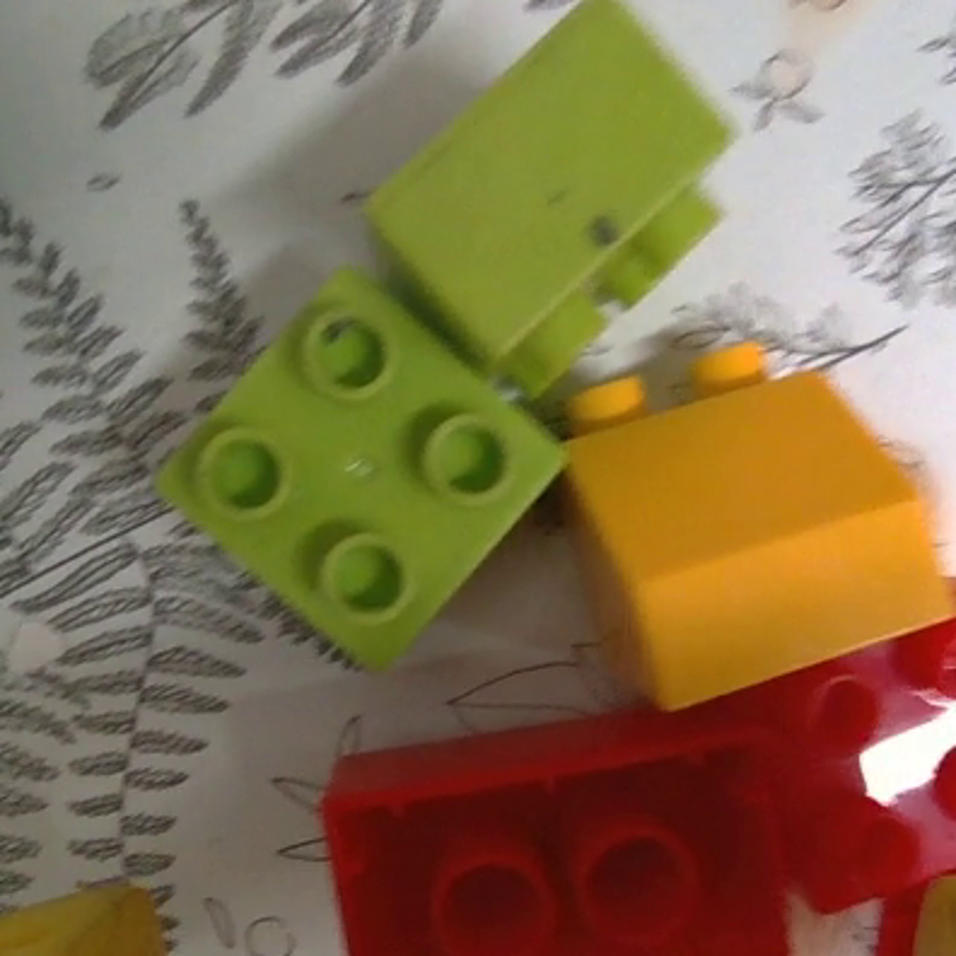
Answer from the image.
Operator: In this frame rotated by 180 degrees, is the orange-yellow brick near (x=756, y=532) to the right or left of the upside-down red brick near (x=561, y=894)?
Robot: left
Operator: When the upside-down red brick near (x=561, y=894) and the orange-yellow brick near (x=756, y=532) are slid together sideways, which edge of the upside-down red brick near (x=561, y=894) makes contact, right or left?
Robot: right
